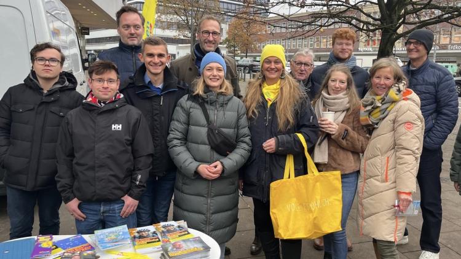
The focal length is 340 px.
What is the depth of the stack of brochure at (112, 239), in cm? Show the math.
Edge pixels: (95, 241), (129, 234)
True span ≈ 20.5 cm
Span in pixels = √((129 - 95)² + (241 - 234)²) = 35 px
Distance from the camera = focal length × true span / span in pixels = 340 × 20.5 / 35 = 199.1 cm
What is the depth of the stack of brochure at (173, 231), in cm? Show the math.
Edge pixels: (153, 225), (193, 236)
True span ≈ 26.7 cm
Span in pixels = √((193 - 153)² + (236 - 225)²) = 41 px
Distance from the camera = focal length × true span / span in pixels = 340 × 26.7 / 41 = 221.4 cm
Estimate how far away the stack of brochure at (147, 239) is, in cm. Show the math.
Edge pixels: (132, 242), (160, 236)
True span ≈ 17.1 cm
Span in pixels = √((160 - 132)² + (242 - 236)²) = 29 px
Distance from the camera = focal length × true span / span in pixels = 340 × 17.1 / 29 = 200.5 cm
